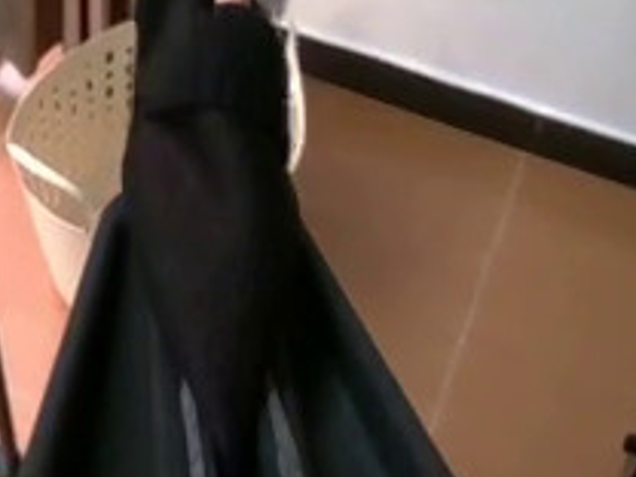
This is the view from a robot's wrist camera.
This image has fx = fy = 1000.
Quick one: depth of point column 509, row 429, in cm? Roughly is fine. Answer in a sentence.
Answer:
The estimated depth of point column 509, row 429 from the camera is 148 cm.
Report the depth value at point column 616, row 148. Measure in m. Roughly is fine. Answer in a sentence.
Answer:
Point column 616, row 148 has a depth from the camera of 1.76 m.
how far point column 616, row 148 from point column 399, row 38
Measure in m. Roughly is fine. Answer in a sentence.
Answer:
The real-world distance between point column 616, row 148 and point column 399, row 38 is approximately 0.40 m.
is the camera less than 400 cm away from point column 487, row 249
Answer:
yes
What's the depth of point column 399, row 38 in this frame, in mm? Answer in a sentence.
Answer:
Point column 399, row 38 sits 1687 mm from the camera.
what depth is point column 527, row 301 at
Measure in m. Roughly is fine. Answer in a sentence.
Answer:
From where the picture was taken, point column 527, row 301 is about 1.62 m away.
